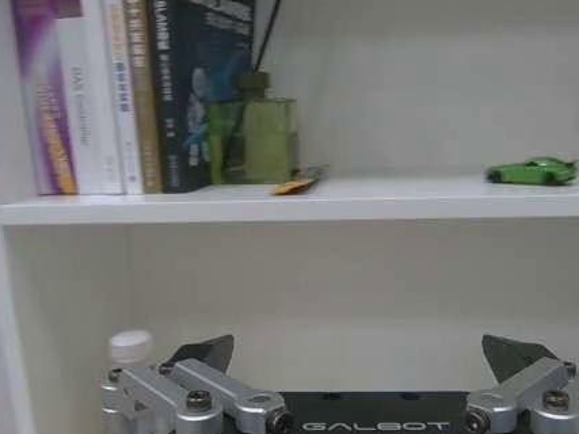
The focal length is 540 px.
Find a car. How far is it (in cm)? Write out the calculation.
Position in the image: (530, 171)
Edge pixels: (488, 168), (577, 173)
Apparent span = sqrt((577 - 488)^2 + (173 - 168)^2) = 89 px
Physical span: about 7.8 cm
Distance = focal length * physical span / apparent span = 540 * 7.8 / 89 = 47.3 cm
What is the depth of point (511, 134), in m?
0.658
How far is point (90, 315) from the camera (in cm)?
63.3
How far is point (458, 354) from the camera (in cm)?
72.3
